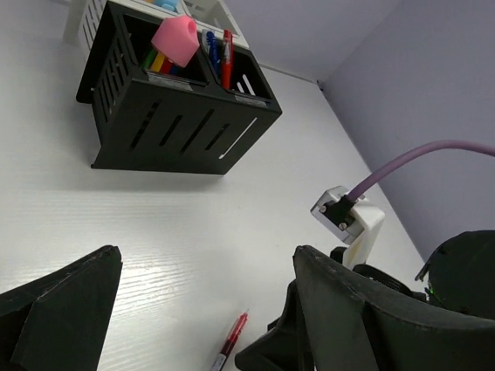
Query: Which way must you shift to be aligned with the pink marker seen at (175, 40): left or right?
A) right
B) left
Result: B
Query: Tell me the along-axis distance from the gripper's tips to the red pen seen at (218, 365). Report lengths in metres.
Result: 0.012 metres
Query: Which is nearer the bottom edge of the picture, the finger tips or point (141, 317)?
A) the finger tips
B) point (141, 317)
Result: B
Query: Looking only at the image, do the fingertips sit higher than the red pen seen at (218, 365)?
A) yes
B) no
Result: A
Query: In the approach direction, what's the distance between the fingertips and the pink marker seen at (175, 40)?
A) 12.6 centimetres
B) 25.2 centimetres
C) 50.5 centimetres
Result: B
